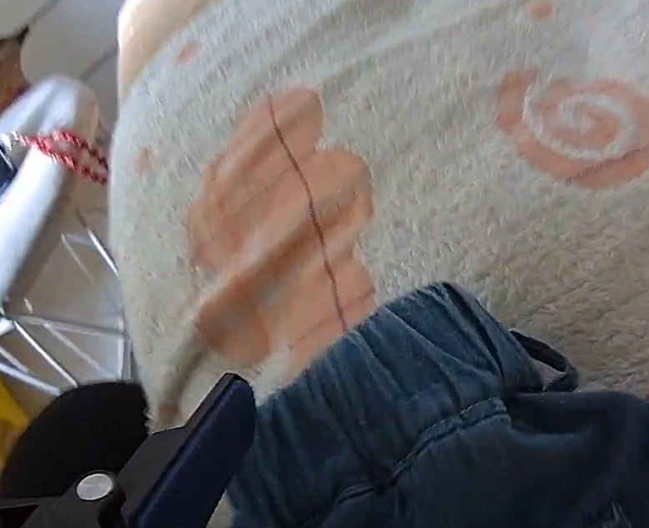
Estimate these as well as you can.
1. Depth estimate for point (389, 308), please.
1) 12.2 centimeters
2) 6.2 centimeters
1) 12.2 centimeters
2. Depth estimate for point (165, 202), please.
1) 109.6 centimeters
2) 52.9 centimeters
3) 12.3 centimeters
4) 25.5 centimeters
4) 25.5 centimeters
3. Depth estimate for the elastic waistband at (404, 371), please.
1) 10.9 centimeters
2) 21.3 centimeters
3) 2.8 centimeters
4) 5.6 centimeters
1) 10.9 centimeters
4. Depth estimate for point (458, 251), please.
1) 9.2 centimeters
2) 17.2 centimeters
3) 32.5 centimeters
2) 17.2 centimeters
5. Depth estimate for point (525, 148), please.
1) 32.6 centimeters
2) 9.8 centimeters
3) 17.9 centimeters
3) 17.9 centimeters
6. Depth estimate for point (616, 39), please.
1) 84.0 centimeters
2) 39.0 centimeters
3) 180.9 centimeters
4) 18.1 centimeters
4) 18.1 centimeters
